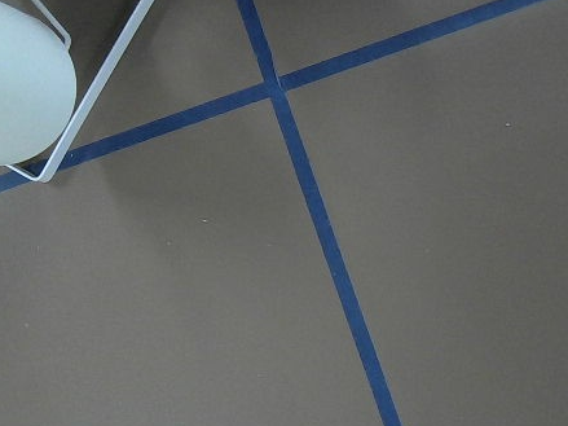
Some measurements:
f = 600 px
Input: Depth reading at pixel (65, 400)? (in cm)
Output: 37.2 centimetres.
Input: Depth reading at pixel (437, 209)? (in cm)
Output: 36.8 centimetres.
Input: Depth reading at pixel (1, 144)? (in cm)
Output: 26.1 centimetres.
Input: Depth reading at pixel (459, 201)? (in cm)
Output: 36.8 centimetres.
